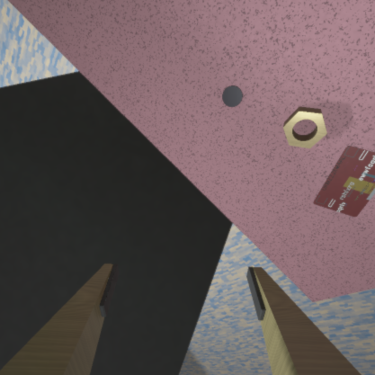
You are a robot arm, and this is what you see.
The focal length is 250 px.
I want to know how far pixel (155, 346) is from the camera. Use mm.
554 millimeters.
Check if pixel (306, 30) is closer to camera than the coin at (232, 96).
Yes.
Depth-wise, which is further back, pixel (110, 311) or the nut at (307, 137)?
Pixel (110, 311).
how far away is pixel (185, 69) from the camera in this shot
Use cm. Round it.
30 centimeters.
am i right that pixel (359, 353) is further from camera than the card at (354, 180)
Yes.
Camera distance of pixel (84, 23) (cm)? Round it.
32 centimeters.
